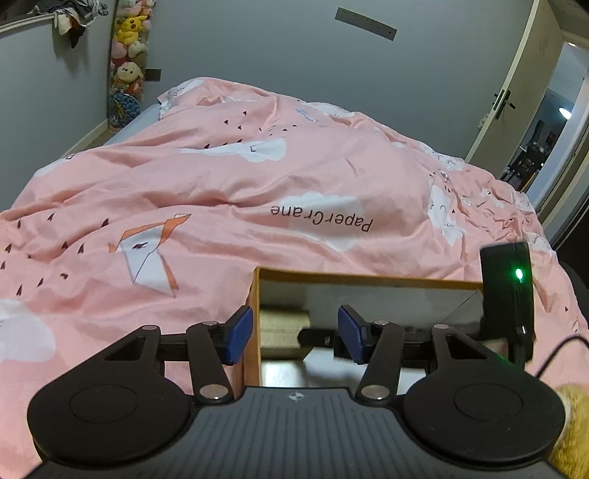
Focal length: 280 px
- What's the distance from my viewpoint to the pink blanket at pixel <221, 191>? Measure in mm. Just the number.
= 388
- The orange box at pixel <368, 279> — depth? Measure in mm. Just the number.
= 250
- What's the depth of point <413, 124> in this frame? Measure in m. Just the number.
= 1.816
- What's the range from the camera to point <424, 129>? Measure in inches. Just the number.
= 72.1
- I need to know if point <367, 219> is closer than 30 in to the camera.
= yes
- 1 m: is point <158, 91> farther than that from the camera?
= yes
